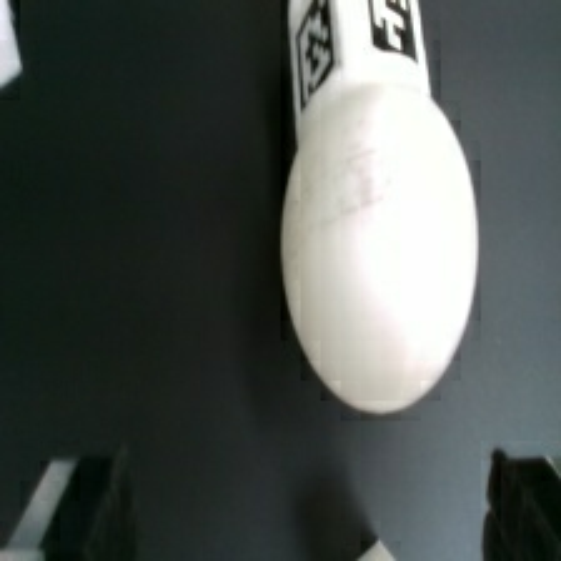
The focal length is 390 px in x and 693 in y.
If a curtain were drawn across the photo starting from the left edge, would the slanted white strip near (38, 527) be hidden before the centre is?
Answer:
yes
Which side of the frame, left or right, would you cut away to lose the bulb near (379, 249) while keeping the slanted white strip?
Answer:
right
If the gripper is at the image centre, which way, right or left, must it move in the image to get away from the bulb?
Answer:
left
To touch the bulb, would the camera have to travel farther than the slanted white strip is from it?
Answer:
yes
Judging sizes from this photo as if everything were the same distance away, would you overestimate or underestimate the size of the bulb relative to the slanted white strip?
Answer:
underestimate
